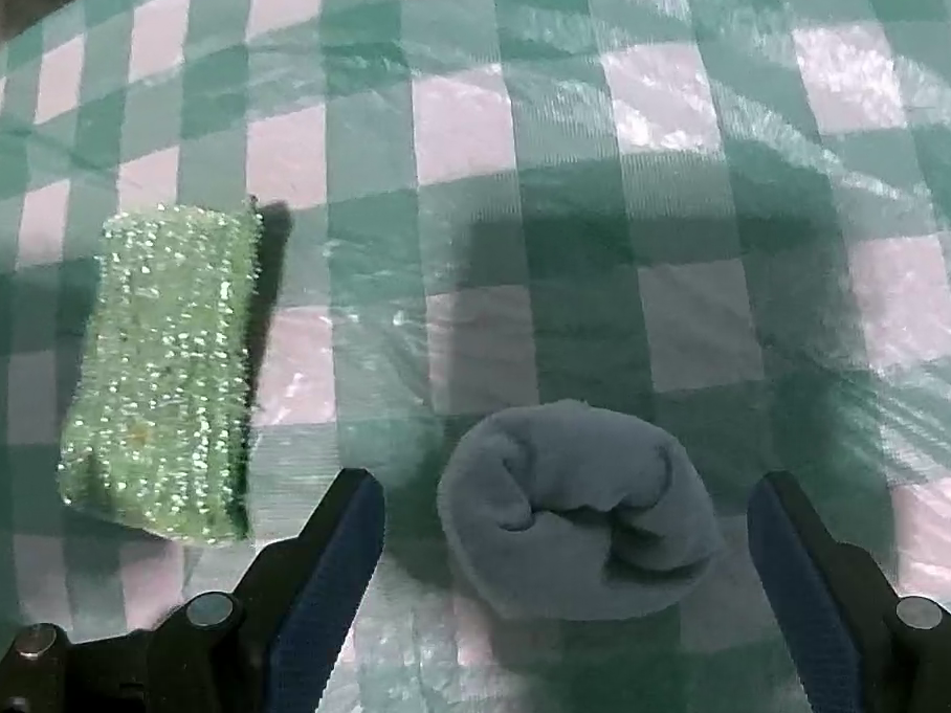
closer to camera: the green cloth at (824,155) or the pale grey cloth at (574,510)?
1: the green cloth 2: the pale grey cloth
2: the pale grey cloth
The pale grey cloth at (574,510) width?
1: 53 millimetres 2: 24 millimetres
1: 53 millimetres
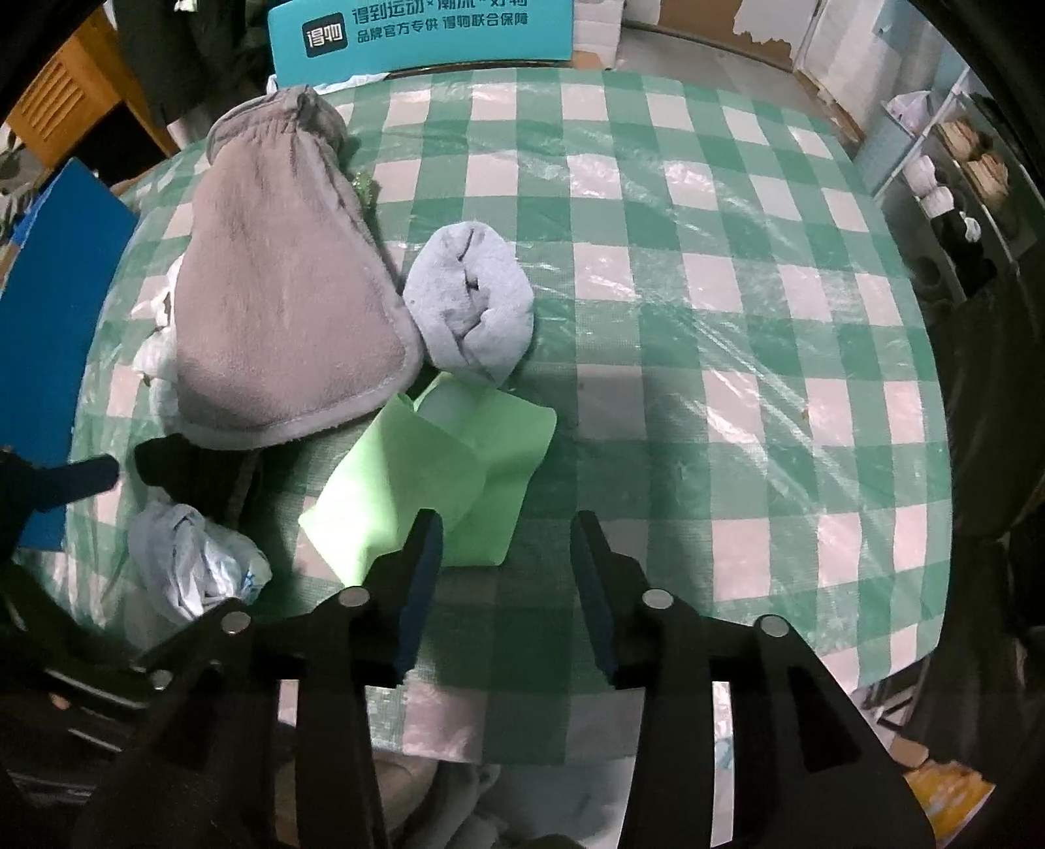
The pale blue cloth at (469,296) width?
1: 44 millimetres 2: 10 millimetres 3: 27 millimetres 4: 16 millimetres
1: 44 millimetres
